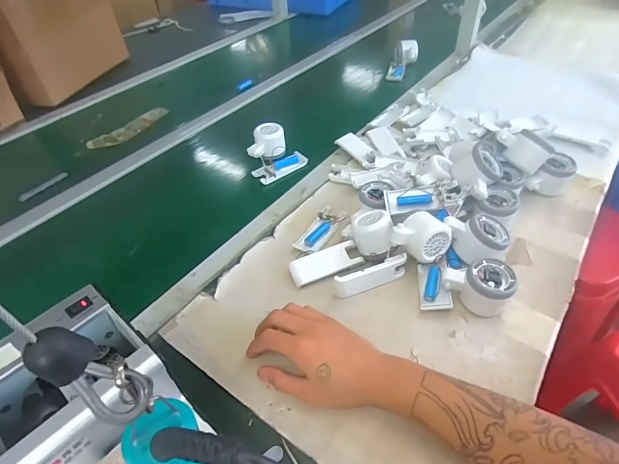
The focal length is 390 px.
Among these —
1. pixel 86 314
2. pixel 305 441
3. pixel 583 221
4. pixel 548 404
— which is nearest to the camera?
pixel 86 314

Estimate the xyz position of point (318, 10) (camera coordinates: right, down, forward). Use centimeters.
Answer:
(3.4, -81.7, 144.2)

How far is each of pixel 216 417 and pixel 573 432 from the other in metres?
0.336

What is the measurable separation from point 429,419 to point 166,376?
243mm

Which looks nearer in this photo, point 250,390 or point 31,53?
point 250,390

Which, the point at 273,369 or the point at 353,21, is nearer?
the point at 273,369

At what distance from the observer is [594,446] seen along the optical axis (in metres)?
0.318

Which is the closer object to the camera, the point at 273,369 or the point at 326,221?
the point at 273,369

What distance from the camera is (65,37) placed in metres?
1.003

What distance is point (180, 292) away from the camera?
1.771 feet

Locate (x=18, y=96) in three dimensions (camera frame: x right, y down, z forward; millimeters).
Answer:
(-696, -324, 932)

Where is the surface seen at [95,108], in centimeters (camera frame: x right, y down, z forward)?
(-51.6, -29.9, 94.3)

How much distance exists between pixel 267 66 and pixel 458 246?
118.2 cm

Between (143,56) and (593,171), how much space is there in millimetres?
1290

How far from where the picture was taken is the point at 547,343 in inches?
18.23

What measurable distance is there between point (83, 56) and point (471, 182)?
3.461ft

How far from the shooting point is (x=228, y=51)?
4.595 ft

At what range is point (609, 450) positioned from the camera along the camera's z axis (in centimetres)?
31.5

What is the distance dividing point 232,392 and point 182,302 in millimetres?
150

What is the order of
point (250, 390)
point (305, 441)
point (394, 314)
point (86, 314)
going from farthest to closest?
1. point (394, 314)
2. point (250, 390)
3. point (305, 441)
4. point (86, 314)

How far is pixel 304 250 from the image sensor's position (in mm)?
583

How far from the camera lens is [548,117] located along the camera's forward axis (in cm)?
85.2

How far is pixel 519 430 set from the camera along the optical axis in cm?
33.6
